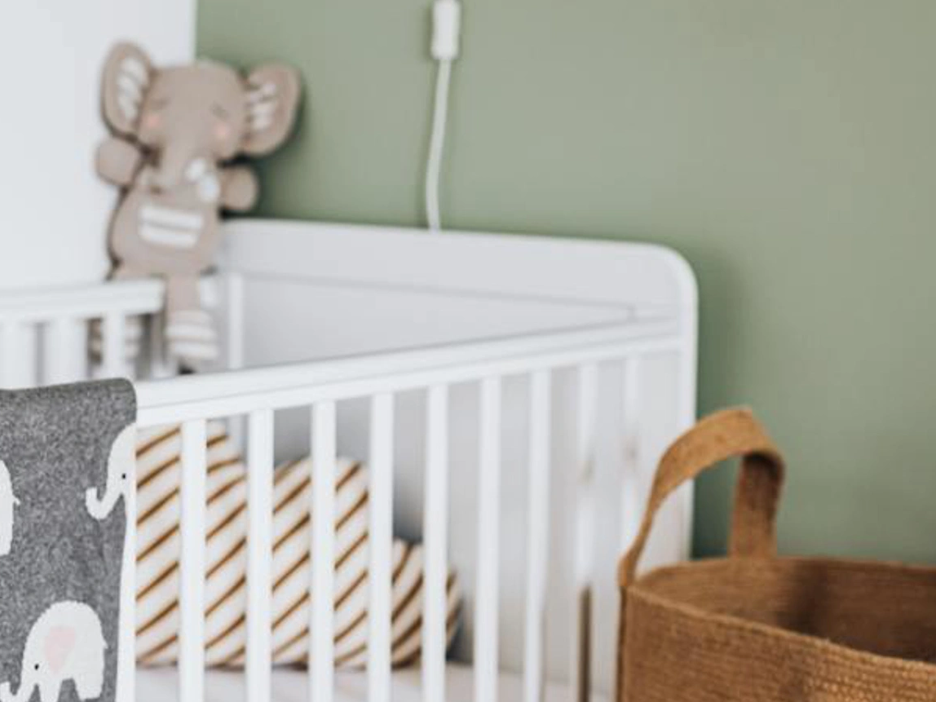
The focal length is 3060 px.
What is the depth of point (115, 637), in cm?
223.4
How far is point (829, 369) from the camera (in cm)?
276.9
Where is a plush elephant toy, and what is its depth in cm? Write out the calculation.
Location: (183, 173)
Endpoints: (179, 366), (203, 61)
Size in pixels = sqrt((203 - 179)^2 + (366 - 61)^2) = 306 px
Real size ≈ 30.7 cm
Depth = focal length * real size / size in pixels = 3060 * 30.7 / 306 = 307.0 cm
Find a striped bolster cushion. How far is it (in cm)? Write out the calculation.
Location: (281, 562)
Endpoints: (139, 518), (457, 623)
Size in pixels = sqrt((457 - 139)^2 + (623 - 518)^2) = 335 px
Real size ≈ 30.8 cm
Depth = focal length * real size / size in pixels = 3060 * 30.8 / 335 = 281.3 cm
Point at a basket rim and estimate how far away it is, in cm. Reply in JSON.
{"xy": [852, 650], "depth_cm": 240.3}
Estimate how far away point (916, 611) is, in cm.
264.4
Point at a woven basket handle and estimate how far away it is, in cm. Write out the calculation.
Location: (747, 484)
Endpoints: (618, 572), (769, 439)
Size in pixels = sqrt((769 - 618)^2 + (572 - 439)^2) = 201 px
Real size ≈ 17.2 cm
Depth = focal length * real size / size in pixels = 3060 * 17.2 / 201 = 261.9 cm
